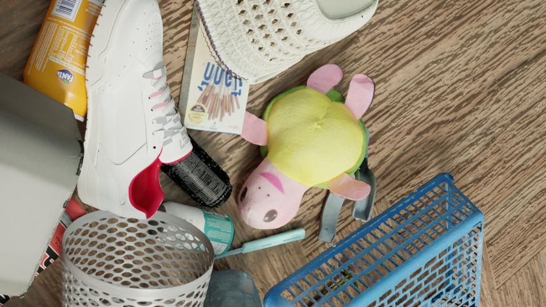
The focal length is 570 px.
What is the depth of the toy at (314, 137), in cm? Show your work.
Edge pixels: (368, 77), (248, 225)
True size across the view ≈ 24.4 cm
Size in the image = √((368 - 248)² + (225 - 77)²) = 191 px
Distance from the camera = focal length · true size / size in the image = 570 · 24.4 / 191 = 72.8 cm
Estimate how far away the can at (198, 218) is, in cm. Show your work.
Edge pixels: (163, 202), (226, 251)
True size across the view ≈ 9.9 cm
Size in the image = √((226 - 163)² + (251 - 202)²) = 80 px
Distance from the camera = focal length · true size / size in the image = 570 · 9.9 / 80 = 70.5 cm
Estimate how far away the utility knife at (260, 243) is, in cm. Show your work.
Edge pixels: (216, 256), (305, 234)
True size across the view ≈ 12.7 cm
Size in the image = √((305 - 216)² + (256 - 234)²) = 92 px
Distance from the camera = focal length · true size / size in the image = 570 · 12.7 / 92 = 78.7 cm
